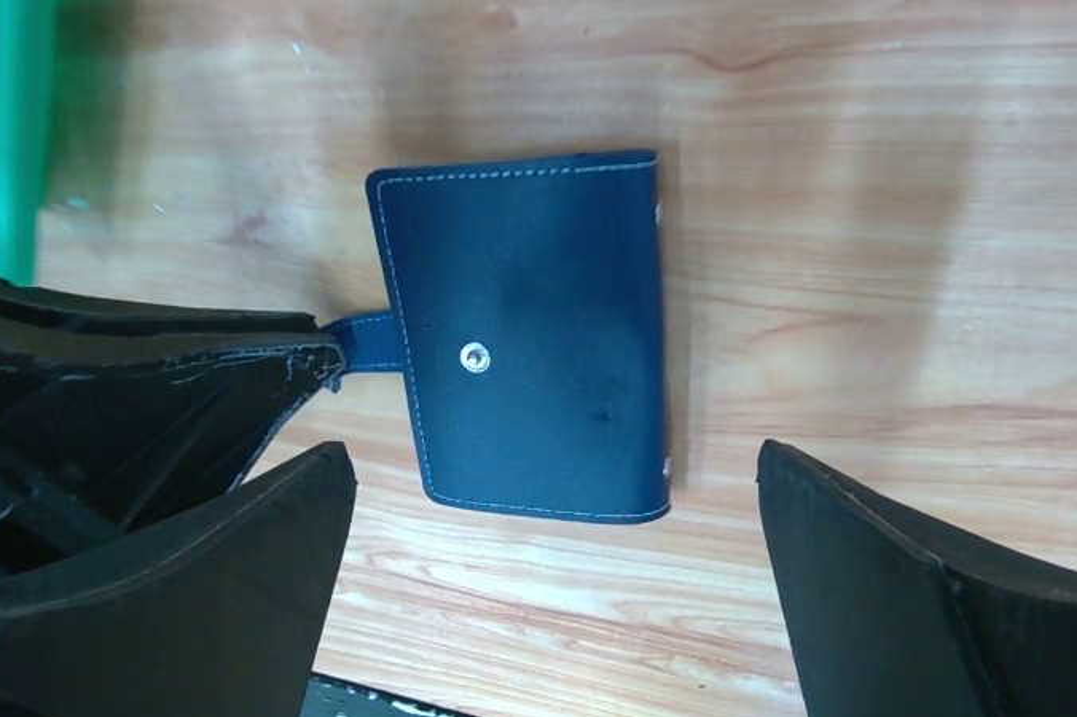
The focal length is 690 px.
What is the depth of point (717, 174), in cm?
17.2
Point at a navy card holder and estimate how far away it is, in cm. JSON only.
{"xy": [520, 327], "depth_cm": 19.0}
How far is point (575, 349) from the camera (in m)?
0.188
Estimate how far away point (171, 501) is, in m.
0.182
